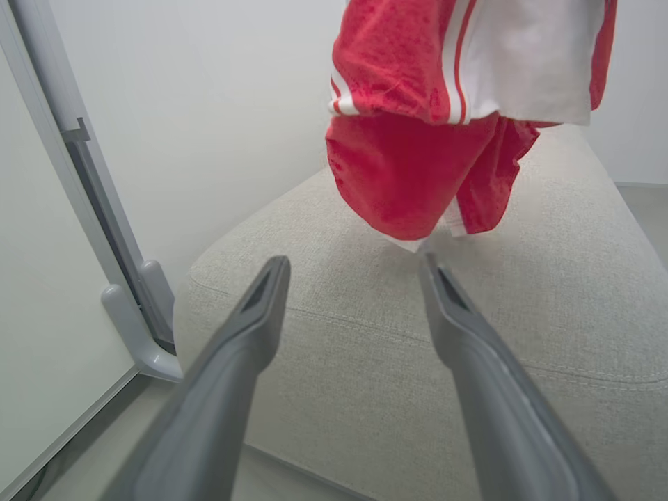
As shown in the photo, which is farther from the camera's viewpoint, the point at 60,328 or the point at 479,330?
the point at 60,328

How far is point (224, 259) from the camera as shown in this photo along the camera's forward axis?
1.405ft

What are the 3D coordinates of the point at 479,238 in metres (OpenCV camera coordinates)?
(0.155, -0.013, 0.350)

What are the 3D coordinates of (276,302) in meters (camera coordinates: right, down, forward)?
(-0.015, 0.013, 0.091)

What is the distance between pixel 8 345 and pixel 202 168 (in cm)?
45.1

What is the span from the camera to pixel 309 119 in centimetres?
115.4

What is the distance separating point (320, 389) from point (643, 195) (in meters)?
1.74

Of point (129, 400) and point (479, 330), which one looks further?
point (129, 400)

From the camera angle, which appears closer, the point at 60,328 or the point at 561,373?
the point at 561,373

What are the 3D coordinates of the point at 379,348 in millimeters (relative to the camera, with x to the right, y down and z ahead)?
(40, 85, 298)

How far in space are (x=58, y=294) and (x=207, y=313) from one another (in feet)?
1.02

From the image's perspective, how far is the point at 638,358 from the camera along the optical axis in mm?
229

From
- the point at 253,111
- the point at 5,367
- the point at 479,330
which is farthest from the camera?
the point at 253,111

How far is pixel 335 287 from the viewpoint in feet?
1.12

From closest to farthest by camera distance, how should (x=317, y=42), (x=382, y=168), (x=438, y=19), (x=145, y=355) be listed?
(x=438, y=19)
(x=382, y=168)
(x=145, y=355)
(x=317, y=42)

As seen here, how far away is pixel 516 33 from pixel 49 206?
61.5 cm

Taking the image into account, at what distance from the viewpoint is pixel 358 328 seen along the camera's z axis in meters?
0.31

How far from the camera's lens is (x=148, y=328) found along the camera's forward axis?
0.71m

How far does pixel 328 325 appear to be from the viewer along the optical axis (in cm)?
32.4

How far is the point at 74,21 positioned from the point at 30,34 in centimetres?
6.5

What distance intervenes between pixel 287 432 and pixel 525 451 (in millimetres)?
396

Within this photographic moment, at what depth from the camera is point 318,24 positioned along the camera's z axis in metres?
1.11

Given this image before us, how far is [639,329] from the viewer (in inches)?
9.51
